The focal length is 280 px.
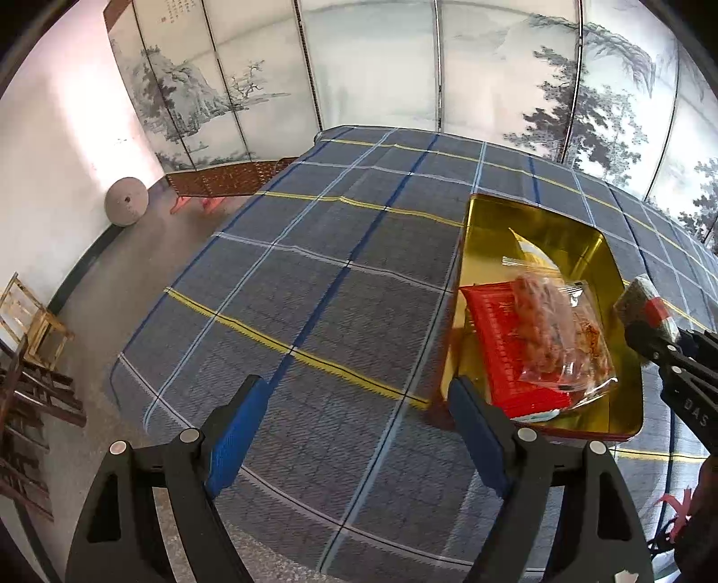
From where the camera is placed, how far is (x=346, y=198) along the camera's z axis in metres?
0.365

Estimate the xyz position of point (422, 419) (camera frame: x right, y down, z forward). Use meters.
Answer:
(0.048, 0.084, 0.187)

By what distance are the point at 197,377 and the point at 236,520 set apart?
135 millimetres

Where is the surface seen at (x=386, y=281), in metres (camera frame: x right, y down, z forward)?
(0.028, -0.023, 0.269)

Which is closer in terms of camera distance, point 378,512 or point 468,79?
point 378,512

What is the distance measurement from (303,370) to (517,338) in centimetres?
16.6

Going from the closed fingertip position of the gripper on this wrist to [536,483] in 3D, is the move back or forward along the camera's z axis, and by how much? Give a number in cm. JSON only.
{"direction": "back", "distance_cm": 8.2}

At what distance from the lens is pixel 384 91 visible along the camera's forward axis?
817 mm

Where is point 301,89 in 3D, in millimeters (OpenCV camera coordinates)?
(-234, -893, 871)

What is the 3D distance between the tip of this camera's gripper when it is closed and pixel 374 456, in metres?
0.086

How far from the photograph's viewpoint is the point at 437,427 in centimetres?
18.2

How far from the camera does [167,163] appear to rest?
1454 mm

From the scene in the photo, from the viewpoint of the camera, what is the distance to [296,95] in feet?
2.954

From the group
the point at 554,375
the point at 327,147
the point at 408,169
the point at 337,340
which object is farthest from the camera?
the point at 327,147

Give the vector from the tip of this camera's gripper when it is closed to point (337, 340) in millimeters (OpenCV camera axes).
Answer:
(-17, -5, 105)

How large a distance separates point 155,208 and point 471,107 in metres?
2.576

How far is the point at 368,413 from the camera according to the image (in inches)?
7.67

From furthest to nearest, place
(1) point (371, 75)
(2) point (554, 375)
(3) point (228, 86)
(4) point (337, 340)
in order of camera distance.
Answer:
(3) point (228, 86), (1) point (371, 75), (4) point (337, 340), (2) point (554, 375)

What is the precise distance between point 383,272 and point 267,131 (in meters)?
1.250

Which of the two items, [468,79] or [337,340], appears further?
[468,79]

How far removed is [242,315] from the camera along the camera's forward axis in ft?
0.863

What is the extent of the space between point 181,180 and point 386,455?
217.4 cm

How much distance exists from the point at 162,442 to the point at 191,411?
0.048 m

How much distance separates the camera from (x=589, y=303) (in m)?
0.174

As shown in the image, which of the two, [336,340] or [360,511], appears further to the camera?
[336,340]

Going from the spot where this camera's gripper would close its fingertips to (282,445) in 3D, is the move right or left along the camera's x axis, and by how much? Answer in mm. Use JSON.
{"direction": "left", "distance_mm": 56}

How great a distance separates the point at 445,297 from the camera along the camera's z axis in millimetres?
250
